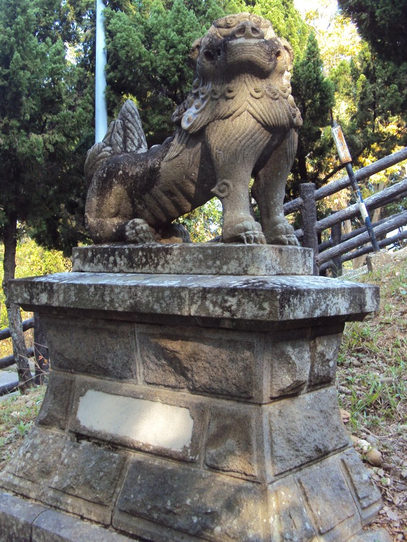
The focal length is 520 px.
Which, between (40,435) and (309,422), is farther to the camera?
(40,435)

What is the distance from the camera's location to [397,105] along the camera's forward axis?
863cm

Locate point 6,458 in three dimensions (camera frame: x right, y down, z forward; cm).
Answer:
(-118, 112, 316)

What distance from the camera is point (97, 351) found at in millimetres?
2259

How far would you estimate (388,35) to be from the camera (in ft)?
28.7

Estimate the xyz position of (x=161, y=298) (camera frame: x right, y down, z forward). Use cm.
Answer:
(-15, 10, 191)

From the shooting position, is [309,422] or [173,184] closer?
[309,422]

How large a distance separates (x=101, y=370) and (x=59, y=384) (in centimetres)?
30

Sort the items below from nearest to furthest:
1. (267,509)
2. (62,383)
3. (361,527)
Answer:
(267,509), (361,527), (62,383)

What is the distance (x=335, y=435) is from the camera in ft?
6.97

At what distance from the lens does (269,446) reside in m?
1.79

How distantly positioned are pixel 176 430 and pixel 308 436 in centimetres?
49

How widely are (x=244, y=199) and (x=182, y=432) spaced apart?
968 mm

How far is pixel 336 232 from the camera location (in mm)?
7541

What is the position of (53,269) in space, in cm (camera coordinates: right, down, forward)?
(-375, -5, 1300)

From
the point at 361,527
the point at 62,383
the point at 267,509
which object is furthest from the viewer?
the point at 62,383

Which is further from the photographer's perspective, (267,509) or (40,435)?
(40,435)

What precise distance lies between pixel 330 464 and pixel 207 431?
1.72 feet

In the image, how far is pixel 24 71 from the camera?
20.0ft

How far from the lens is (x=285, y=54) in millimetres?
2237

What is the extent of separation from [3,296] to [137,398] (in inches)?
584

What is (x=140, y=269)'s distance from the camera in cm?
230

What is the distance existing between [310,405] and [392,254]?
4.53 metres
